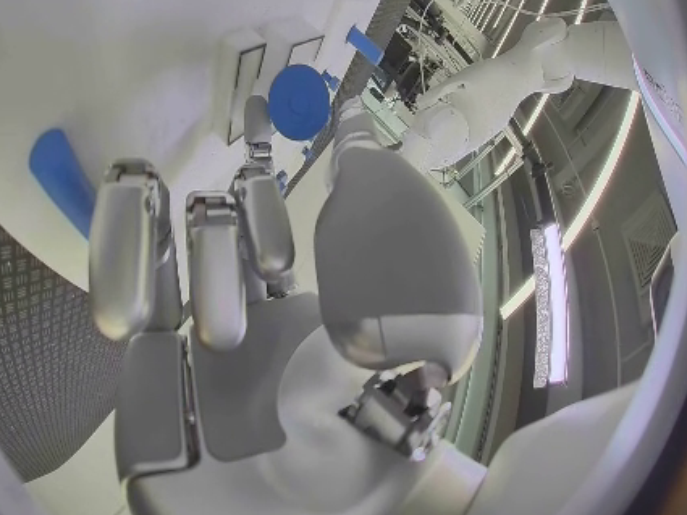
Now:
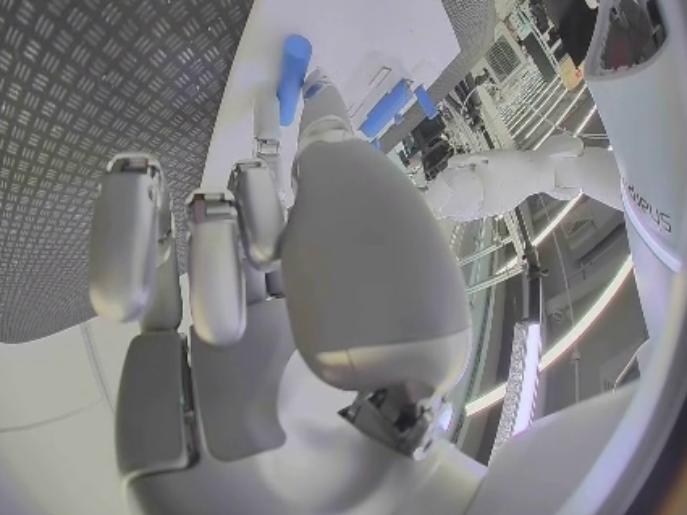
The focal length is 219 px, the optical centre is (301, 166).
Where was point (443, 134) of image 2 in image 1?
[411, 57]
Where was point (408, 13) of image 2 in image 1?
out of view
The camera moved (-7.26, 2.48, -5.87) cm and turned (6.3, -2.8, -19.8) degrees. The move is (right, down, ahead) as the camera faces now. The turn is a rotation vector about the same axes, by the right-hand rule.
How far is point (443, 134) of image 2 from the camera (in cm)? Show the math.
Match in image 1: (411, 57)
Lens distortion: too large to triangulate
Depth by eye: about 149.2 cm
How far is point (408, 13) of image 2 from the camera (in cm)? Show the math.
Match in image 1: out of view, so can't triangulate
Depth by eye: about 14.3 cm
